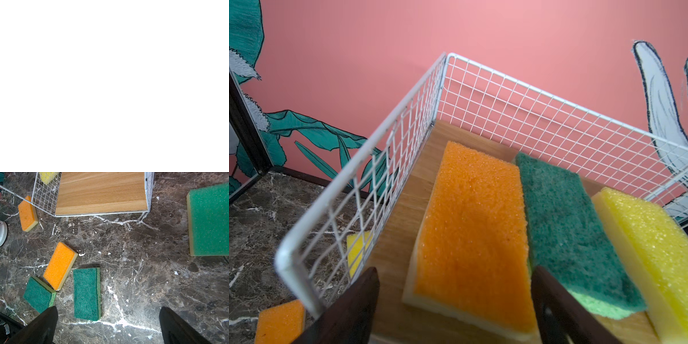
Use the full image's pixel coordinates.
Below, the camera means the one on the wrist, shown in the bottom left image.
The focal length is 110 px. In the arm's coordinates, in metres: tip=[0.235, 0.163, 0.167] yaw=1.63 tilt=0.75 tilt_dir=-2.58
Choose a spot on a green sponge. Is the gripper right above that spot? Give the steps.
Green sponge: at (218, 220)
Spot straight below the gripper: (136, 288)
Error right in the picture ≈ 0.145 m
Error up in the picture ≈ 0.117 m
Picture right, in the arm's axes = (cos(yaw), sin(yaw)) = (cos(1.63), sin(1.63)) = (-0.059, 0.998)
Picture up, in the arm's axes = (-sin(yaw), cos(yaw)) = (-0.998, -0.059)
Move = error right · picture right + error up · picture up = 0.145 · (-0.059, 0.998) + 0.117 · (-0.998, -0.059) = (-0.125, 0.138) m
Target = tip + move = (0.235, 0.163) + (-0.125, 0.138) = (0.110, 0.301) m
Distance to move = √((-0.125)² + 0.138²) = 0.186 m
Lined up (within 0.02 m)? 0.186 ≥ 0.02, so no
